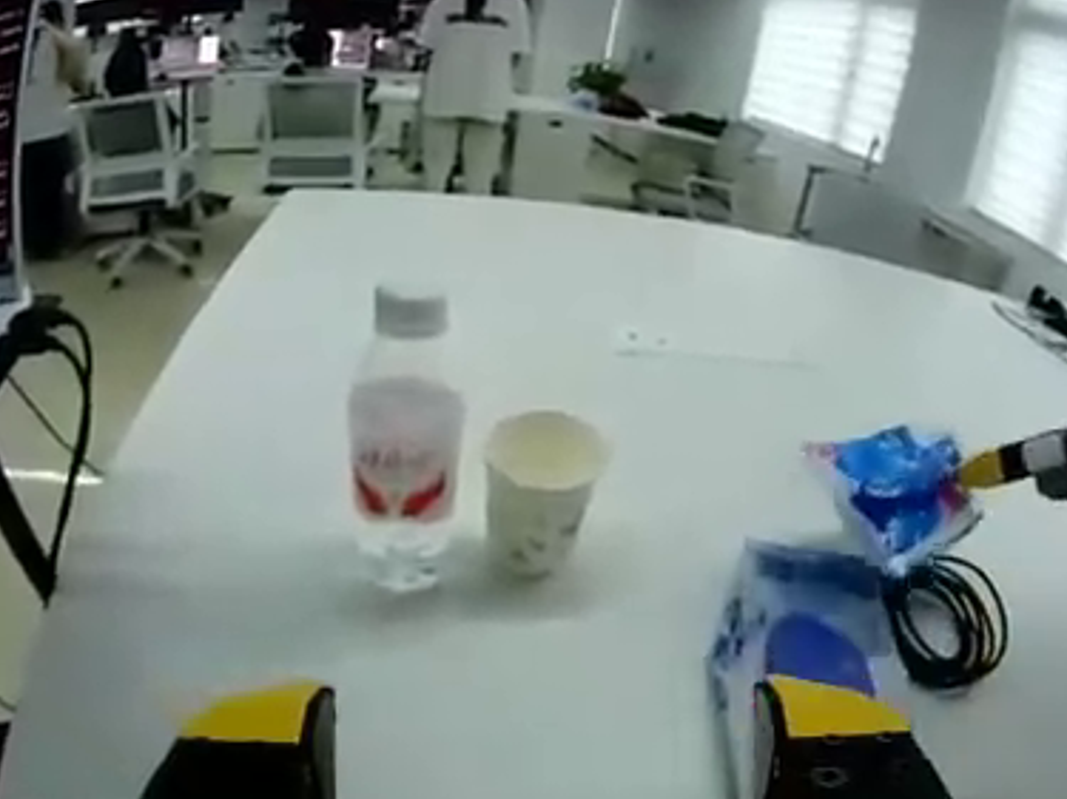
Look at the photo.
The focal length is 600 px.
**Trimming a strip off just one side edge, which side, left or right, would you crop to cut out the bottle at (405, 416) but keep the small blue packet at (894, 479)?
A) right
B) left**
B

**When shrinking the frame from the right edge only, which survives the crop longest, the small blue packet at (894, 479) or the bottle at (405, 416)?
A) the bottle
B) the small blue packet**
A

